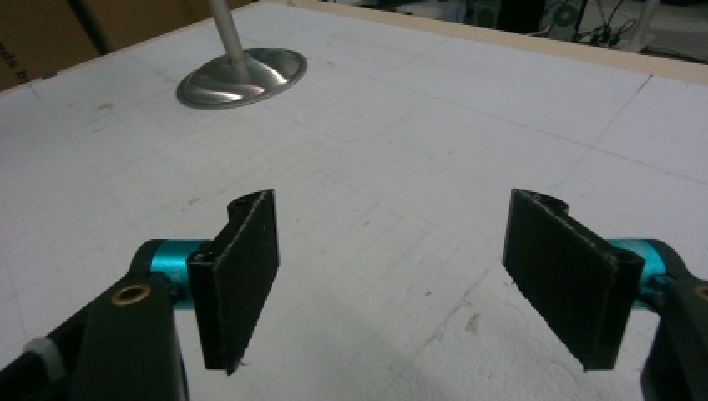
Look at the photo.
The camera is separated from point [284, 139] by 305 millimeters.
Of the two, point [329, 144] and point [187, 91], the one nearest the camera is point [329, 144].
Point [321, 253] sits 210 millimeters from the camera.
